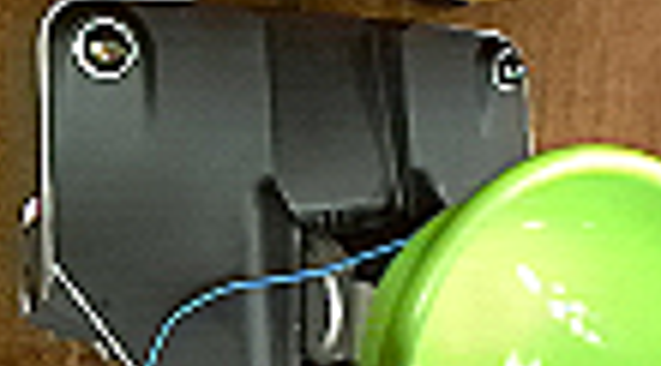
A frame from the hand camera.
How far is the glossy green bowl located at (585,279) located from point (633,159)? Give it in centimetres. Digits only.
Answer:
4.3
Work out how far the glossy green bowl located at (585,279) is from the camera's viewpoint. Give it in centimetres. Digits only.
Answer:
17.0
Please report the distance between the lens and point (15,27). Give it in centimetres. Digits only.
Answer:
66.0
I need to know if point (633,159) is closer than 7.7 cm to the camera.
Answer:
no
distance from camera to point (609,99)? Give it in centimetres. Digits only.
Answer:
145.9
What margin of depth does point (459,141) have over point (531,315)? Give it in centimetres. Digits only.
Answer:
55.3
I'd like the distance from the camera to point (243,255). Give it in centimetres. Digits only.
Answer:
55.8
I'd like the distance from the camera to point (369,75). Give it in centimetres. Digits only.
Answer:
68.4
